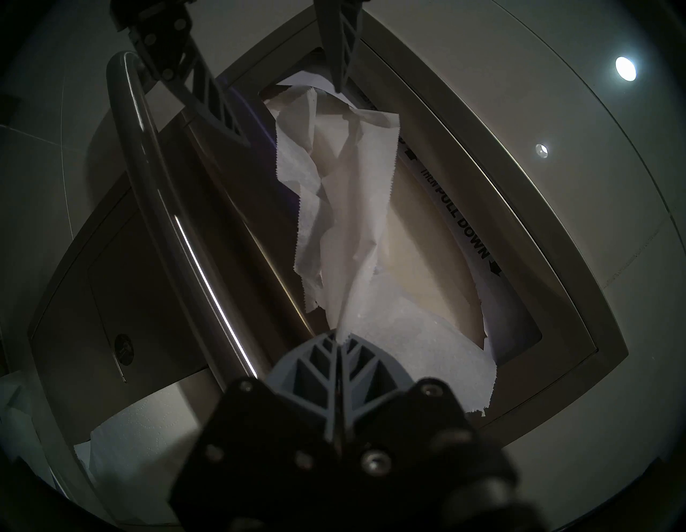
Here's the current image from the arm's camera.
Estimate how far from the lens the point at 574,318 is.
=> 16.5 centimeters
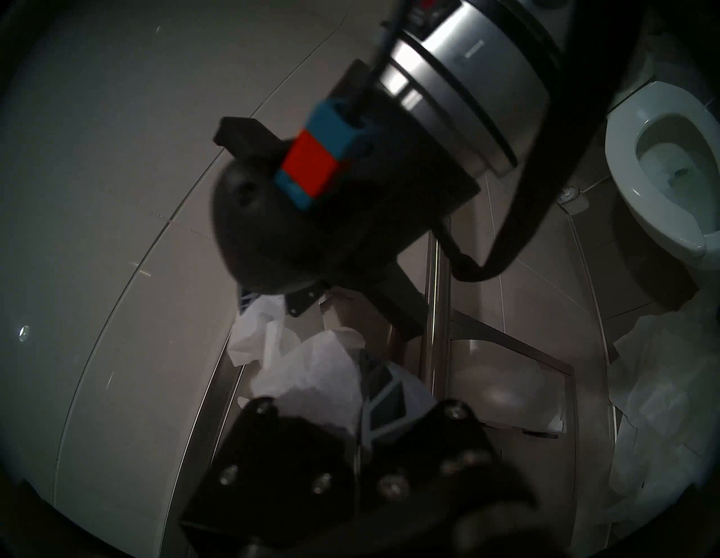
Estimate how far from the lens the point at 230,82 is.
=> 43.9 centimeters
